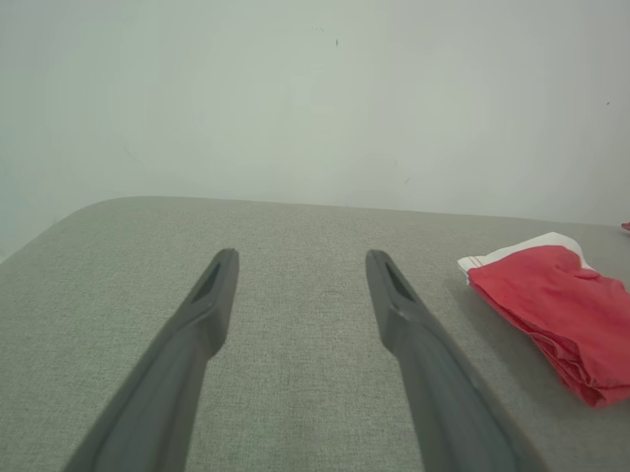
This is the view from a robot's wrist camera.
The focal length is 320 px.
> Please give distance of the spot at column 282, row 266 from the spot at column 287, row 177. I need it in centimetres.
It's about 38.4 cm.
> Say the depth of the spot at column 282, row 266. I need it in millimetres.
Its depth is about 332 mm.
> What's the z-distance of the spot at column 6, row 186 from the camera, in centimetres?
It's roughly 62.9 cm from the lens.
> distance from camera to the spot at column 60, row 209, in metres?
The depth is 0.663 m.
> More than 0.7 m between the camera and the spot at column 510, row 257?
Nope
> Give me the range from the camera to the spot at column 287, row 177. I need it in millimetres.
Somewhere near 682 mm.
